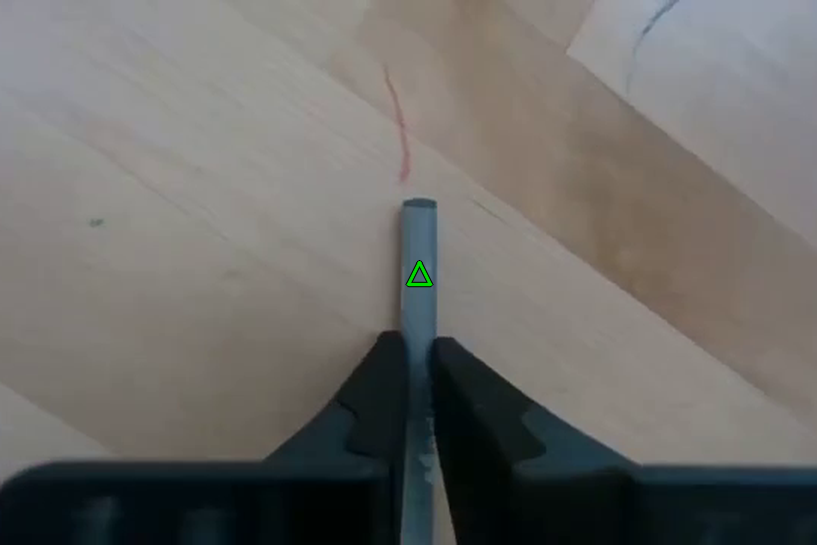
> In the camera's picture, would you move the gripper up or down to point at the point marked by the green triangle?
Up
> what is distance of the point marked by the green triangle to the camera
~9.8 cm
